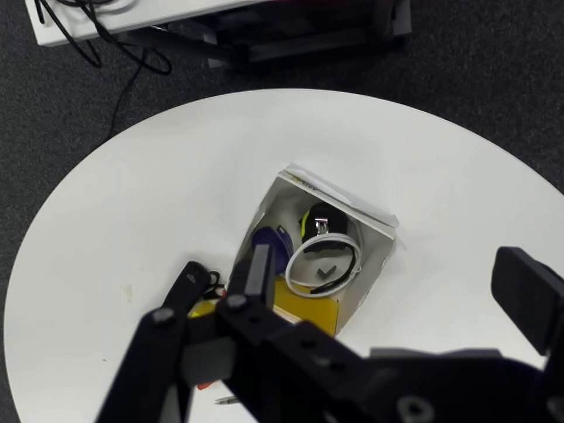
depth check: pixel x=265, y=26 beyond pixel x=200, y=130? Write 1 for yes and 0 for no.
1
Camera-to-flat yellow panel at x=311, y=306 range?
roughly 61.2 centimetres
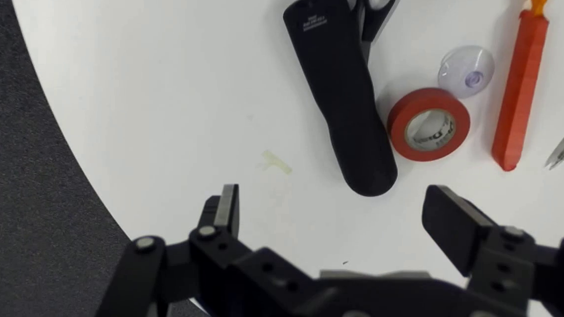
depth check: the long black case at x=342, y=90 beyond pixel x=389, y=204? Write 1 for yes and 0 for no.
0
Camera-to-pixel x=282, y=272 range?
roughly 8.8 centimetres
